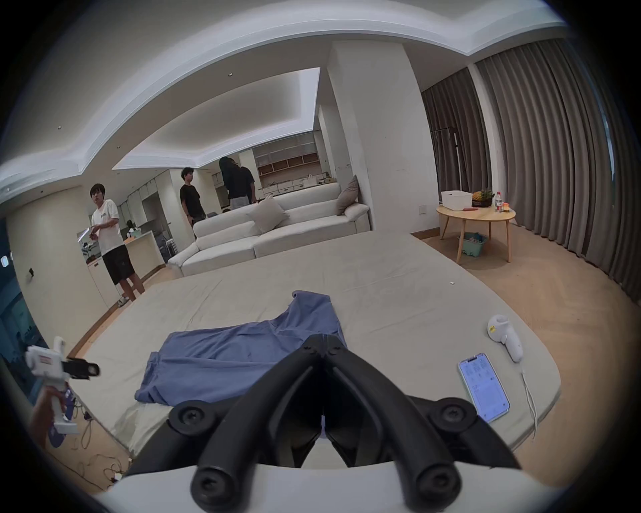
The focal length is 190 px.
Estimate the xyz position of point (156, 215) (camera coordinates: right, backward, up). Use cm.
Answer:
(-512.6, -441.1, 129.7)

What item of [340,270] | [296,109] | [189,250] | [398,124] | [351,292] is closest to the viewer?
[351,292]

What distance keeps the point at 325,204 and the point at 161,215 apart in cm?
538.0

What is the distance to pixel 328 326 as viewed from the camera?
1.591ft

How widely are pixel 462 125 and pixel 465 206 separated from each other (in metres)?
2.113

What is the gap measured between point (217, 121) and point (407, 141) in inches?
146.02

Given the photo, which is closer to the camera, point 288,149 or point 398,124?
point 398,124

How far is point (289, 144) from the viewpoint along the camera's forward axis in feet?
16.438

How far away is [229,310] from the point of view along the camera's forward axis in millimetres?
667

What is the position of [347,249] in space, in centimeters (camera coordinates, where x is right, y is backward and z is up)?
(13.8, -96.3, 3.4)

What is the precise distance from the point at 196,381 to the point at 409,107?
2.473 m

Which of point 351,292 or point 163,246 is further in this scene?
point 163,246

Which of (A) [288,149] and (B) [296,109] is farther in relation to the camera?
(A) [288,149]

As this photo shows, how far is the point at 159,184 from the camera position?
3.779 m

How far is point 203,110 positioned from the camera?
2218 millimetres

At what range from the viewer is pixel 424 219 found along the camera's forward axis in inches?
74.82

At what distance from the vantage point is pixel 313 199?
98.14 inches

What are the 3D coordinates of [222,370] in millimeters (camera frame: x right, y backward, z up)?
(-260, -405, -302)

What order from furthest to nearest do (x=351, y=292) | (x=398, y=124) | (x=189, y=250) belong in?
(x=189, y=250)
(x=398, y=124)
(x=351, y=292)

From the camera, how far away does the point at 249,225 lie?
250.7 centimetres

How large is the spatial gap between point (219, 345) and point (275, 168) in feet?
18.801

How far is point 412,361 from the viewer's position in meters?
0.339

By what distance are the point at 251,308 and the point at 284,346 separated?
0.269 meters
